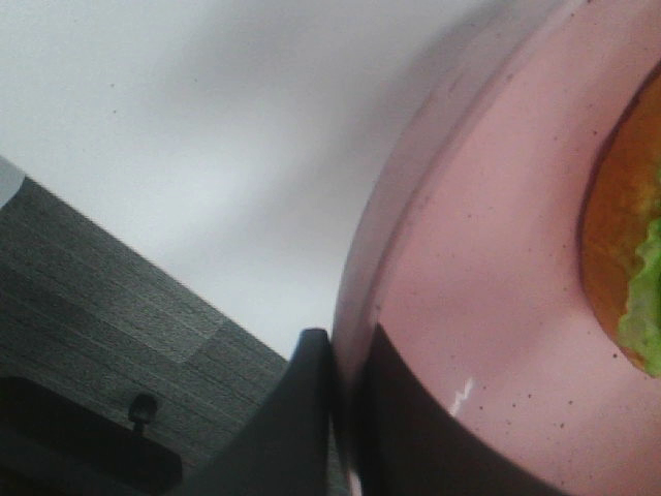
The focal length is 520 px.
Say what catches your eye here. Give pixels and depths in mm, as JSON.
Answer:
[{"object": "pink plate", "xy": [485, 259], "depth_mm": 135}]

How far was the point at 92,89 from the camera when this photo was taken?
161 mm

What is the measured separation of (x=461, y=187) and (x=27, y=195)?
92.2 cm

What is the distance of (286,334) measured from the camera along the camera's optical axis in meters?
0.220

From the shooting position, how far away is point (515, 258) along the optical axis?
140 millimetres

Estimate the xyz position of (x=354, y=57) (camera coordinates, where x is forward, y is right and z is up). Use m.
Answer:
(0.174, 0.008, 0.058)

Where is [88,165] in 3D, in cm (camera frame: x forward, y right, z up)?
(17.1, -7.9, 2.1)

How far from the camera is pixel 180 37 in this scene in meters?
0.158

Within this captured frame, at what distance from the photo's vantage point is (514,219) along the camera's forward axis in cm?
13.5

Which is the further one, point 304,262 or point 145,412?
point 145,412

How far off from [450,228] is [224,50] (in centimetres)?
9.2

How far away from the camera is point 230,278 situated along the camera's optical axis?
0.202m

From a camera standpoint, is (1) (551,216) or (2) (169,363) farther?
(2) (169,363)

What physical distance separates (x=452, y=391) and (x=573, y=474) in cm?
5.4

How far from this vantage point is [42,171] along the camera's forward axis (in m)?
0.168

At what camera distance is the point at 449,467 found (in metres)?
0.067

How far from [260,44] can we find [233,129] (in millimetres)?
29

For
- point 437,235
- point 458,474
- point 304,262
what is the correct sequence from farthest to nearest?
point 304,262 > point 437,235 > point 458,474
